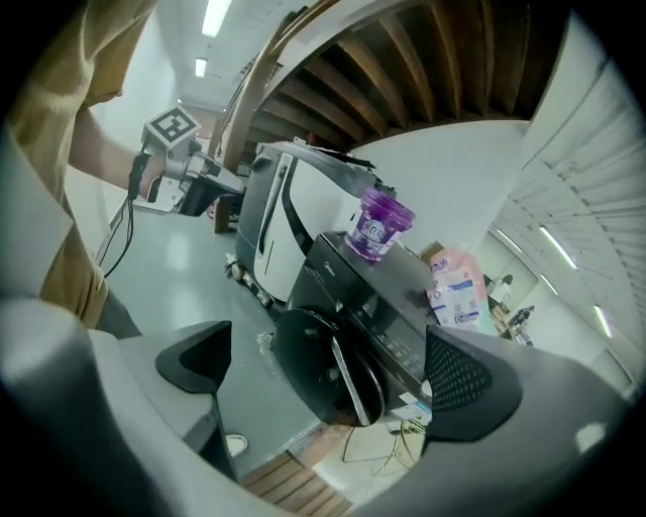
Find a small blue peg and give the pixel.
not found
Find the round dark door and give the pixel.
<325, 369>
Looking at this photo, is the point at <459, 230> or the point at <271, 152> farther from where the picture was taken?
point at <459, 230>
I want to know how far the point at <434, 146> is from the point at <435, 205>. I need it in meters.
0.603
